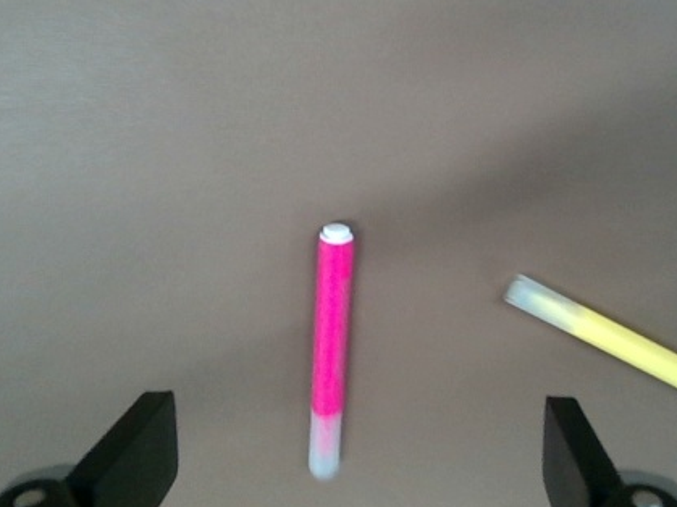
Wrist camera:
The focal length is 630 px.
1. From the camera's view, the space between the magenta pen seen at (336, 238) and the yellow pen seen at (571, 317) lies on which side of the yellow pen seen at (571, 317), right or left?
A. right
B. left
B
2. If I'm looking into the lens and want the magenta pen seen at (336, 238) moved next to the yellow pen seen at (571, 317), do I move it to my right or left?
A. right
B. left
B
3. Reading the photo as a north-up map, which of the yellow pen seen at (571, 317) or the magenta pen seen at (336, 238) would you reach first when walking in from its northern edge?
A. the yellow pen
B. the magenta pen
B
